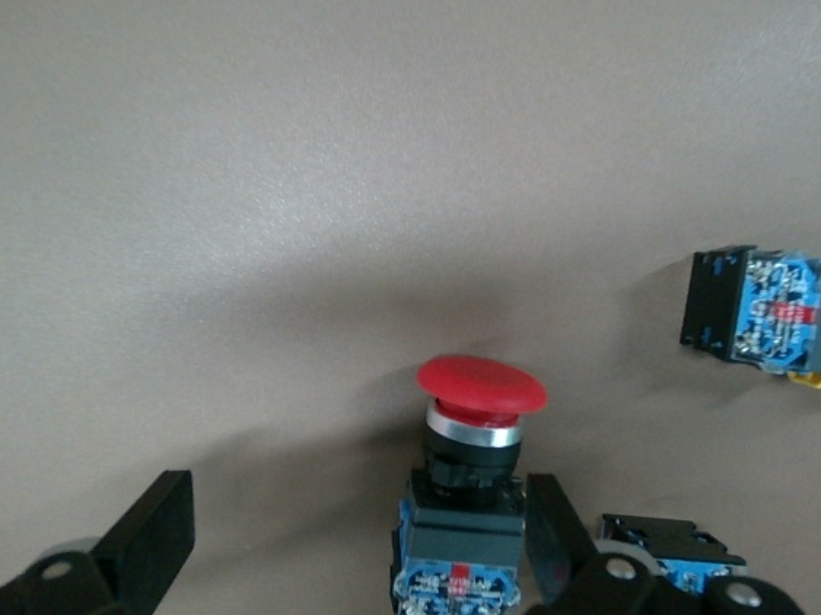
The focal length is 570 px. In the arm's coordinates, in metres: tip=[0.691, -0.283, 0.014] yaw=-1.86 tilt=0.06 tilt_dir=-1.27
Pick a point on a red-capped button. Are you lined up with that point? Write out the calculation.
Red-capped button: at (473, 500)
Going straight down, the gripper lands at: (362, 454)
Offset right in the picture ≈ 0.033 m
Offset up in the picture ≈ -0.005 m
Picture right, in the arm's axes = (cos(yaw), sin(yaw)) = (cos(-1.86), sin(-1.86)) = (-0.285, -0.958)
Picture up, in the arm's axes = (-sin(yaw), cos(yaw)) = (0.958, -0.285)
Move = offset right × picture right + offset up × picture up = 0.033 × (-0.285, -0.958) + (-0.005) × (0.958, -0.285) = (-0.014, -0.030) m
Goal = tip + move = (0.691, -0.283) + (-0.014, -0.030) = (0.677, -0.313) m
Distance to move = √((-0.014)² + (-0.030)²) = 0.033 m
Lined up (within 0.02 m)? 0.033 ≥ 0.02, so no
